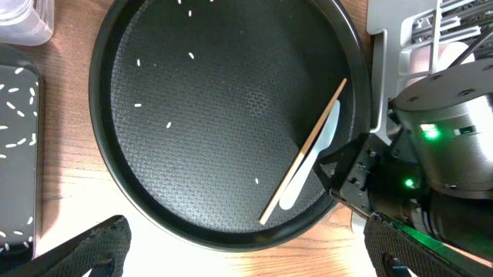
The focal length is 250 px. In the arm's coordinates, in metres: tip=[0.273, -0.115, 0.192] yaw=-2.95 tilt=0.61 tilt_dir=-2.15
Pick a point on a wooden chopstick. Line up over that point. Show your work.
Wooden chopstick: at (306, 145)
Going straight down, the gripper lands at: (168, 163)
Offset right in the image: about 0.182 m
Offset up in the image: about 0.017 m
Image right, in the arm's axes = (cos(yaw), sin(yaw)) = (cos(-2.95), sin(-2.95)) = (-0.982, -0.190)
Image up, in the arm's axes = (-sin(yaw), cos(yaw)) = (0.190, -0.982)
Move = offset right * image right + offset up * image up = 0.182 * (-0.982, -0.190) + 0.017 * (0.190, -0.982) = (-0.175, -0.051) m
Target = tip + move = (0.273, -0.115) + (-0.175, -0.051) = (0.098, -0.166) m
Distance to move = sqrt((-0.175)^2 + (-0.051)^2) = 0.182 m
Lined up already (within 0.02 m)? 0.182 >= 0.02, so no
